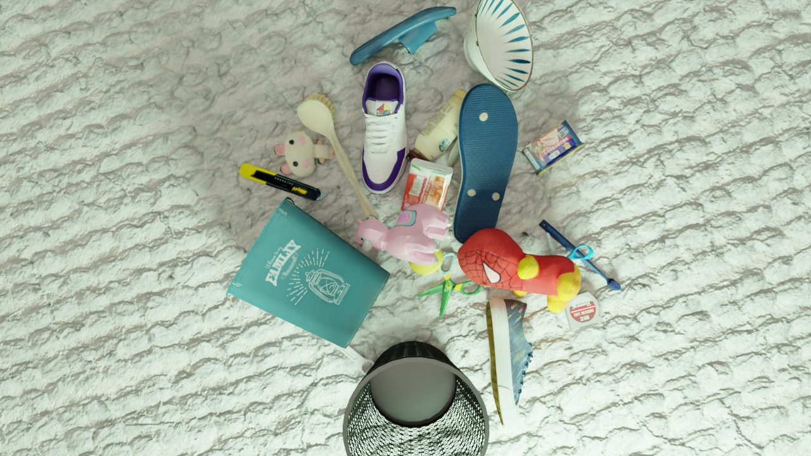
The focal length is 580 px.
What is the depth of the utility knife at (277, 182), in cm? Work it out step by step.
Edge pixels: (239, 168), (324, 196)
Actual span parallel to the image plane ≈ 17.0 cm
Apparent span = sqrt((324 - 239)^2 + (196 - 168)^2) = 89 px
Depth = focal length * actual span / apparent span = 580 * 17.0 / 89 = 110.8 cm
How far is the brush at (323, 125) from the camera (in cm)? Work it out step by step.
Edge pixels: (314, 94), (366, 218)
Actual span parallel to the image plane ≈ 24.8 cm
Apparent span = sqrt((366 - 314)^2 + (218 - 94)^2) = 134 px
Depth = focal length * actual span / apparent span = 580 * 24.8 / 134 = 107.3 cm
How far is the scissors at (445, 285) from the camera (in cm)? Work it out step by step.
Edge pixels: (417, 295), (455, 264)
Actual span parallel to the image plane ≈ 9.1 cm
Apparent span = sqrt((455 - 417)^2 + (295 - 264)^2) = 49 px
Depth = focal length * actual span / apparent span = 580 * 9.1 / 49 = 107.7 cm
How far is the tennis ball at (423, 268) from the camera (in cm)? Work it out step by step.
Edge pixels: (409, 266), (443, 252)
Actual span parallel to the image plane ≈ 6.6 cm
Apparent span = sqrt((443 - 409)^2 + (266 - 252)^2) = 37 px
Depth = focal length * actual span / apparent span = 580 * 6.6 / 37 = 103.5 cm
